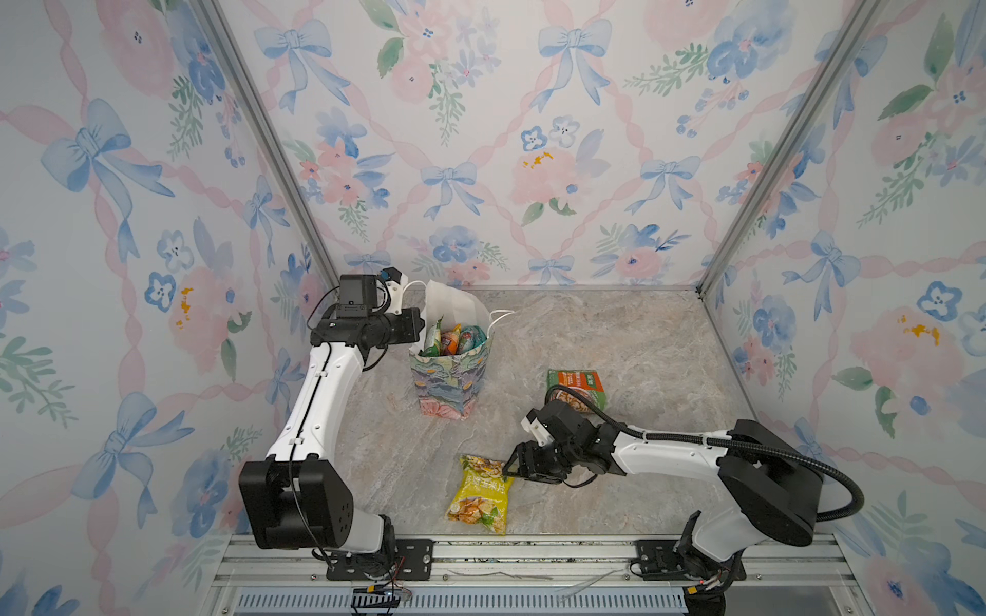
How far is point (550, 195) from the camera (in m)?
1.03
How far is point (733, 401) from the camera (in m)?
0.98
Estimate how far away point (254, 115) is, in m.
0.82
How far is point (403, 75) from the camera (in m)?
0.81
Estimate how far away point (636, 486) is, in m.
0.85
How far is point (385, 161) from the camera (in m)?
0.95
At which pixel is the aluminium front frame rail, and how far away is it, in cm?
(472, 575), 74.2 cm
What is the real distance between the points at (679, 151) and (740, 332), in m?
0.53
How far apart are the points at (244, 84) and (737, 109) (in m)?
1.05
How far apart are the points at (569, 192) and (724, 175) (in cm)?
39.2
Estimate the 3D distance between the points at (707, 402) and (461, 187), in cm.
84.2
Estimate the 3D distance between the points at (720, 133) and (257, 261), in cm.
111.2
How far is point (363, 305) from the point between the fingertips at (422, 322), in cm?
21.8
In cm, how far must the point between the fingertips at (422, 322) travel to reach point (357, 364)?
28.5
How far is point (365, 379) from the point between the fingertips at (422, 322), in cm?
30.9
